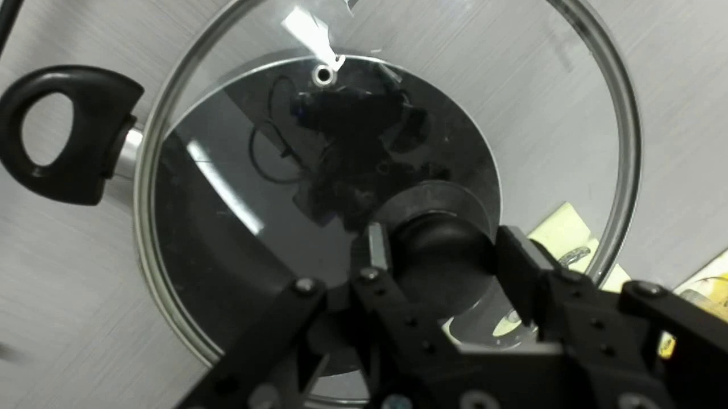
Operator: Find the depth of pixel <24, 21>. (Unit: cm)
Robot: 30.1 centimetres
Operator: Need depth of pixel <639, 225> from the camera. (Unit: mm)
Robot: 478 millimetres
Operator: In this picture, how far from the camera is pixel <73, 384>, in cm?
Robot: 42.6 centimetres
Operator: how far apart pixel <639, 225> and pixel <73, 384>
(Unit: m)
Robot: 0.634 metres
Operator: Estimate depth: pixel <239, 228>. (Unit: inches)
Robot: 8.3 inches
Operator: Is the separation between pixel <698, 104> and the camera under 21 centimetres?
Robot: no
